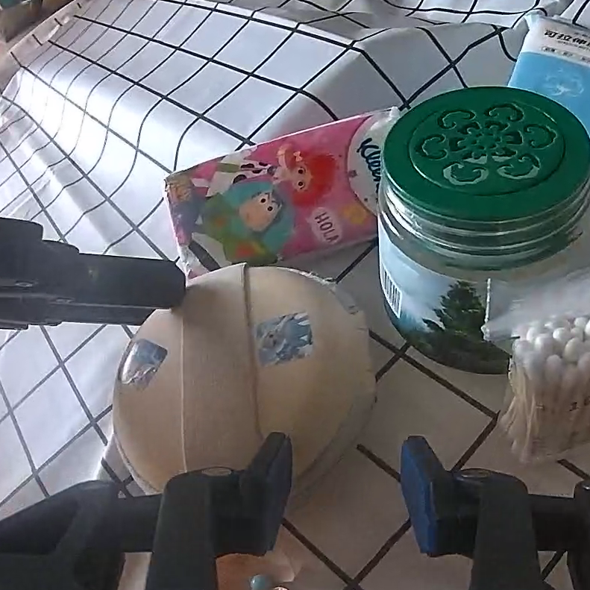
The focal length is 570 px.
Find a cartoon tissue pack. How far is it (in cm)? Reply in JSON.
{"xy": [292, 195], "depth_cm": 22.3}
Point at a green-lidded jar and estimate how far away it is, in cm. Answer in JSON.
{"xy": [487, 192], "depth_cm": 14.4}
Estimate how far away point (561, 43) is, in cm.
22.9
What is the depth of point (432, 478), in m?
0.10
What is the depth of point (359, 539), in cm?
17.4
